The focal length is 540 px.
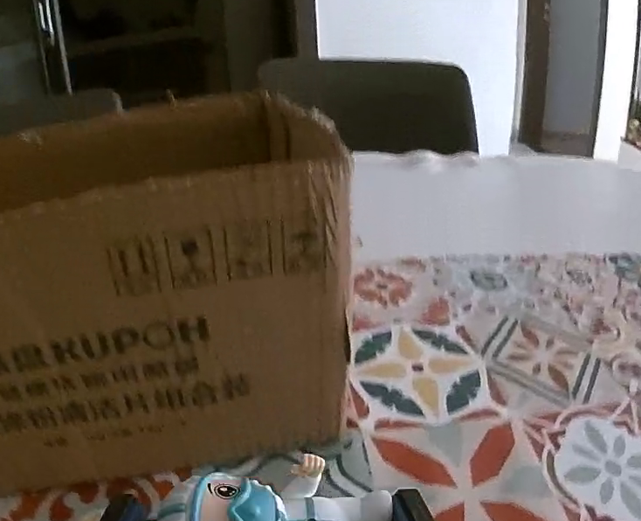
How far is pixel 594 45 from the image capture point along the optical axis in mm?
2942

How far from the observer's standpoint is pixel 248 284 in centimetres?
20.7

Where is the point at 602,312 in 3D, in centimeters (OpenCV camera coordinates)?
(22.5, 3.2, 38.8)

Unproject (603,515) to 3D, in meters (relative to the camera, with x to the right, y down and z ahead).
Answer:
(0.148, 0.119, 0.224)

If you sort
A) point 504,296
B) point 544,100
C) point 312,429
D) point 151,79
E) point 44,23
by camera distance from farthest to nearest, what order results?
point 544,100
point 151,79
point 44,23
point 504,296
point 312,429

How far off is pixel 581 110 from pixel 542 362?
344.6 centimetres

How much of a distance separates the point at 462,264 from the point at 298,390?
0.251m

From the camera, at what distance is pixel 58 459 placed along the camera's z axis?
0.225 meters

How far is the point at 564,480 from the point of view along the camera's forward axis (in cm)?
24.6

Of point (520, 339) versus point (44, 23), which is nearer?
point (520, 339)

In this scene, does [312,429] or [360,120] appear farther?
[360,120]

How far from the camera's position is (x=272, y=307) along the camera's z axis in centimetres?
21.5

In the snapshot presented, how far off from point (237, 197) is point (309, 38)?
1.351m

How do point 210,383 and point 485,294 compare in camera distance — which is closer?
point 210,383

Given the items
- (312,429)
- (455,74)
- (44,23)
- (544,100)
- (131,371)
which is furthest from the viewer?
(544,100)

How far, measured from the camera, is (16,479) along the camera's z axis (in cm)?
22.4

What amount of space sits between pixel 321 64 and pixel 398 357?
65.8cm

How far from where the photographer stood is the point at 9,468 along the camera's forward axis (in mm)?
219

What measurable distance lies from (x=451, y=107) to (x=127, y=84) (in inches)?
45.25

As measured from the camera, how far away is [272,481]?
0.248 metres

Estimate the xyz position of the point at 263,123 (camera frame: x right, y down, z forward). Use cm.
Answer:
(-3.3, -8.5, 32.3)

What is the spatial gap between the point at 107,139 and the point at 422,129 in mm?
655

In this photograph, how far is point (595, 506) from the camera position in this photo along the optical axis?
22.9 cm
